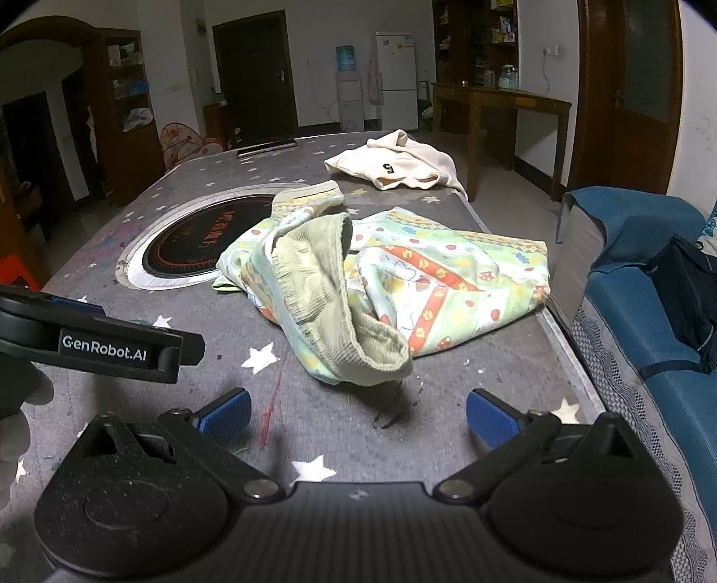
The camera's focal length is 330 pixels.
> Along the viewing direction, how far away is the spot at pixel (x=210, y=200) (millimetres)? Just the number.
530
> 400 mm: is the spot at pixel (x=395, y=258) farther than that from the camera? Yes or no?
no
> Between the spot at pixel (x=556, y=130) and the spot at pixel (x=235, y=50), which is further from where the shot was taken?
spot at pixel (x=235, y=50)
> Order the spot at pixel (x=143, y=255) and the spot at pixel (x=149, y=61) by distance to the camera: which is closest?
spot at pixel (x=143, y=255)
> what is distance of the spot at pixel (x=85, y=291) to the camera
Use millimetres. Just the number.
338
